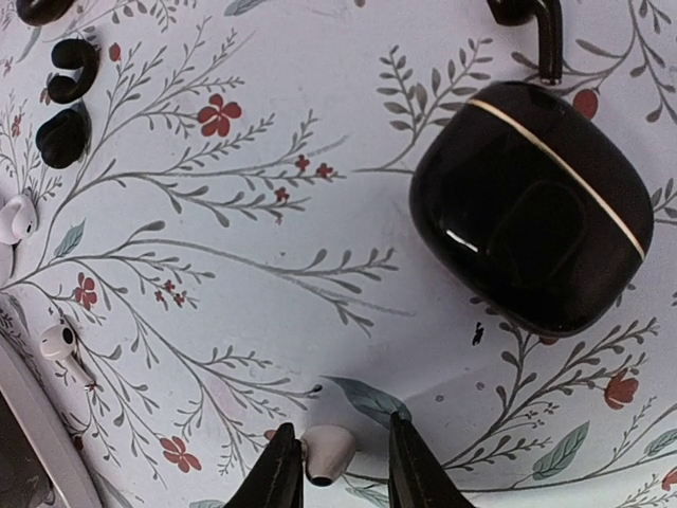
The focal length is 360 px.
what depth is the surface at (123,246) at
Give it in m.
Approx. 0.110 m
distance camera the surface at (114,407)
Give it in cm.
Approx. 12.2 cm
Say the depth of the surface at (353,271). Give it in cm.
Approx. 9.2 cm
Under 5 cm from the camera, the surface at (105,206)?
No
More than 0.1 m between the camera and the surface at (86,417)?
Yes
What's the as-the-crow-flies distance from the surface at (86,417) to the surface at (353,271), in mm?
Approx. 148 mm
